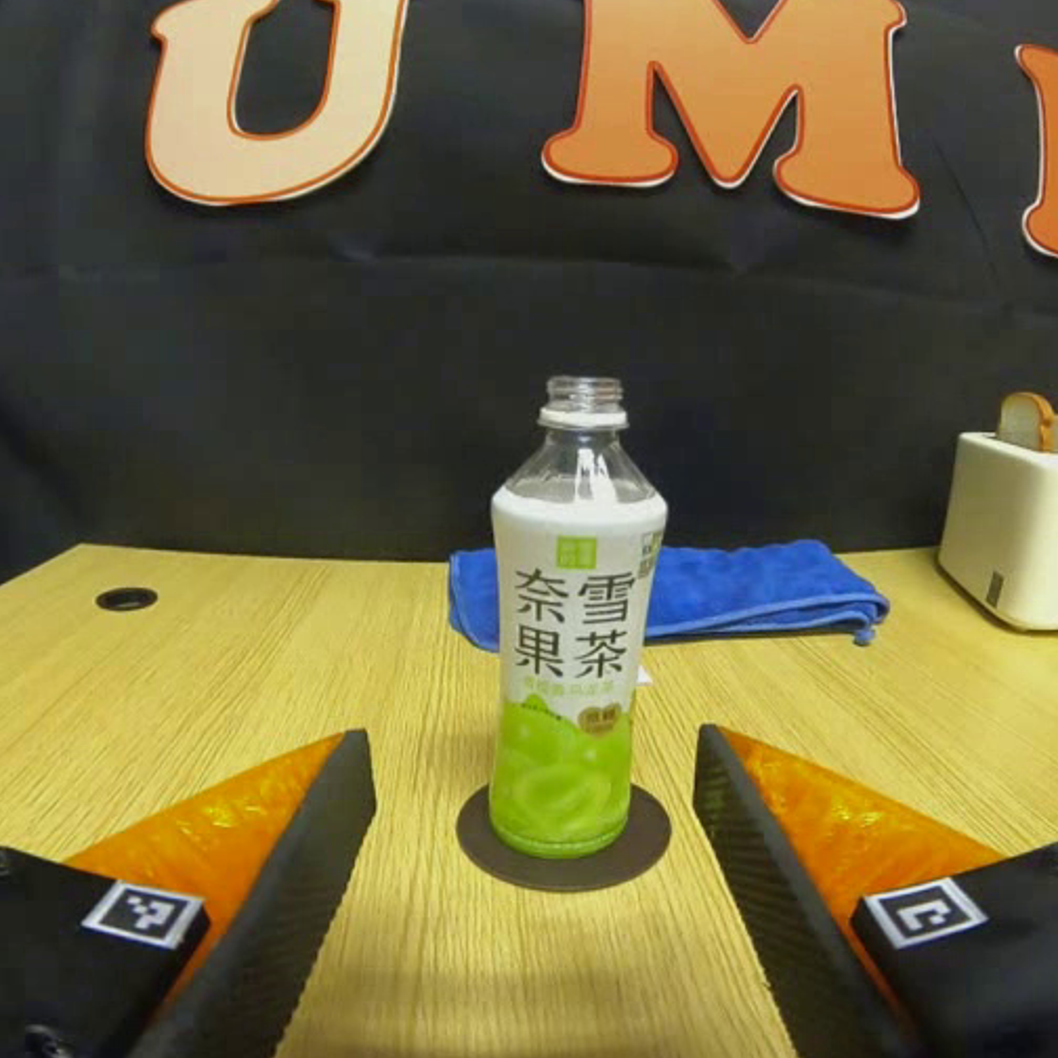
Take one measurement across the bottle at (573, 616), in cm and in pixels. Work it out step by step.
Actual span ≈ 3.3 cm
Edges: (499, 616), (642, 617)
Span in the image = √((642 − 499)² + (617 − 616)²) = 143 px
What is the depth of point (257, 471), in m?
0.429
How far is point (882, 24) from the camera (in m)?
0.340
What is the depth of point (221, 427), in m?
0.419
